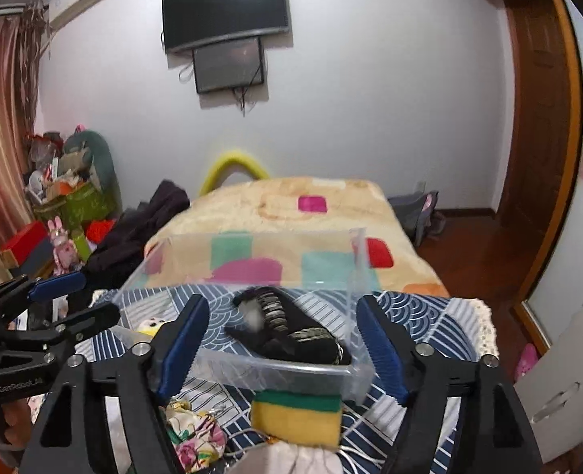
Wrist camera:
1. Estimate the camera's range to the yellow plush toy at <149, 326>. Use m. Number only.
0.214
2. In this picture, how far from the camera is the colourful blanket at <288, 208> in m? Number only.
0.712
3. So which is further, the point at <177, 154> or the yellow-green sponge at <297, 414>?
point at <177, 154>
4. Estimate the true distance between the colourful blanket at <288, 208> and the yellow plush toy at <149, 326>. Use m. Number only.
0.544
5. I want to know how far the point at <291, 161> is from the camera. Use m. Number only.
1.471
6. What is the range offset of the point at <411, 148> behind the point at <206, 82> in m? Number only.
0.294
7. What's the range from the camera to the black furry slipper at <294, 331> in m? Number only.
0.191
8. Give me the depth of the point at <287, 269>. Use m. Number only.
0.300
